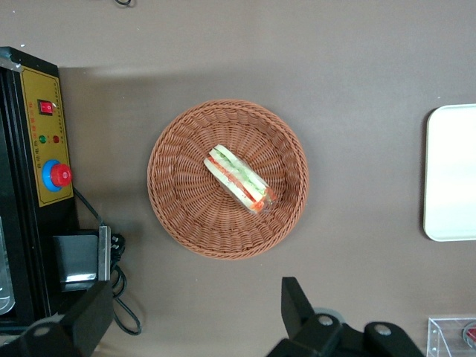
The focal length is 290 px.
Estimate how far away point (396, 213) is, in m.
0.58
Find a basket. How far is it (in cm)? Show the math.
Position in the image: (187, 216)
Opposite edges: (146, 179), (308, 179)
Size in pixels = 308 - 146 = 162 px
True size ≈ 29.2 cm
Distance = focal length · true size / size in pixels = 290 · 29.2 / 162 = 52.3 cm
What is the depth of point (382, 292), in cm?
60.2
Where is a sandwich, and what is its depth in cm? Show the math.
Position in the image: (239, 179)
Opposite edges: (227, 190), (249, 168)
Size in pixels = √((249 - 227)² + (190 - 168)²) = 31 px
True size ≈ 5.0 cm
Distance = focal length · true size / size in pixels = 290 · 5.0 / 31 = 46.8 cm
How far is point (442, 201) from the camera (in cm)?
56.7
